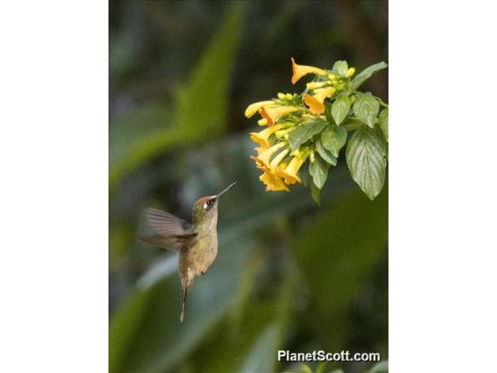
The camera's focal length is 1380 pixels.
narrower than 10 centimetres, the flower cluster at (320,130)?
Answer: Yes
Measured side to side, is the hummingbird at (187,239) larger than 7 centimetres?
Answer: No
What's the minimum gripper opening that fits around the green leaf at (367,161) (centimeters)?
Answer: 1.9
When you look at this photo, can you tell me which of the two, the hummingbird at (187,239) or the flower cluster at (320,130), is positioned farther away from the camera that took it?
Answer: hummingbird
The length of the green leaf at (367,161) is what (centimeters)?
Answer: 3.5
